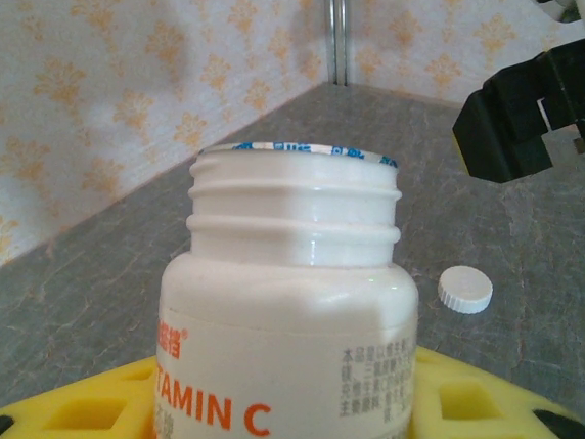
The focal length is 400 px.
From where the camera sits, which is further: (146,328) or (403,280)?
(146,328)

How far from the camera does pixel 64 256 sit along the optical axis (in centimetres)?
44.6

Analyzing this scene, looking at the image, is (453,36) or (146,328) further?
(453,36)

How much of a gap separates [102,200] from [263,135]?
0.835 feet

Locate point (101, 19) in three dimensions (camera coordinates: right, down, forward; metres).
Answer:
(-0.217, -0.227, 0.443)

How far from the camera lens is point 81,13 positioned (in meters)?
0.42

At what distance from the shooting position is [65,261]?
43.9 cm

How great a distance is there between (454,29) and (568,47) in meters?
0.47

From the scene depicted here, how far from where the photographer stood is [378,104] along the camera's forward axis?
0.67m

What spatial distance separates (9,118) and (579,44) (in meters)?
0.49

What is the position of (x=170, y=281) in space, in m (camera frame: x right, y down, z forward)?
(-0.019, 0.010, 0.063)

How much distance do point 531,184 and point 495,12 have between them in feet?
0.92

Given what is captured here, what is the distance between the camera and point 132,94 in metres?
0.50

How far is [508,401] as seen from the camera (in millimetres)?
63

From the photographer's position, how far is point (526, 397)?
64 mm

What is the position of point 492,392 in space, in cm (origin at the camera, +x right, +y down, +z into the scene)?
(3.2, 2.8, 6.6)

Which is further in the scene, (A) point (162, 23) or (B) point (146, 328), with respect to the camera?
(A) point (162, 23)

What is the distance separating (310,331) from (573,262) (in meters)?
0.41

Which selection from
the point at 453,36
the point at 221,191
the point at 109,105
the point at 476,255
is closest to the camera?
the point at 221,191

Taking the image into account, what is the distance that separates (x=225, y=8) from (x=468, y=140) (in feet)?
1.44

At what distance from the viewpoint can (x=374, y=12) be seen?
69.5 centimetres

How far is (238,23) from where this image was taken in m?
0.59

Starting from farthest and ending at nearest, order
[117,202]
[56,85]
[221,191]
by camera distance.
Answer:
[117,202], [56,85], [221,191]
